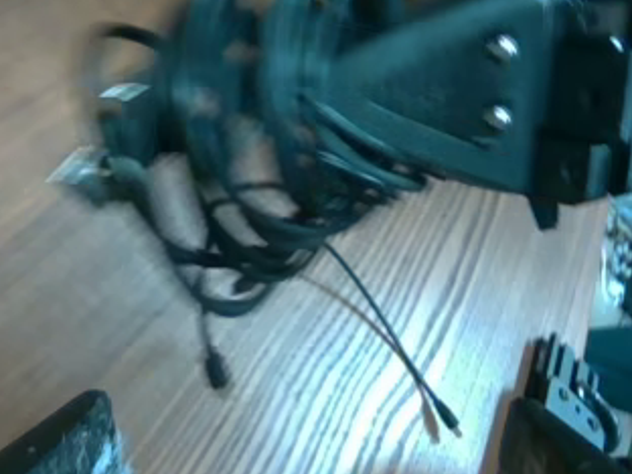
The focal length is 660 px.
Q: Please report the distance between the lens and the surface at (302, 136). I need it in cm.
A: 15.8 centimetres.
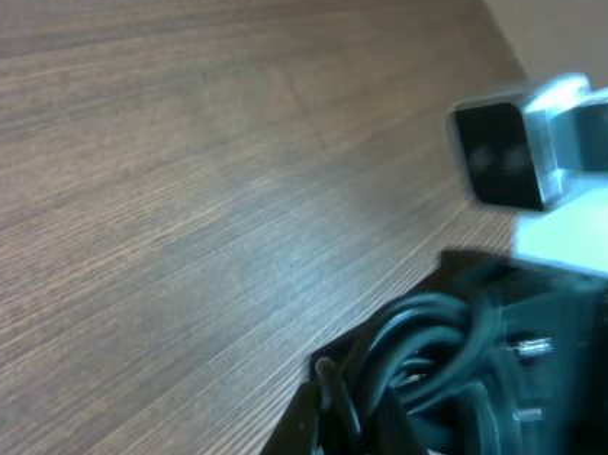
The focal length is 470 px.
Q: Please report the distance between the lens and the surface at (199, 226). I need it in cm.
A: 35.2 centimetres.
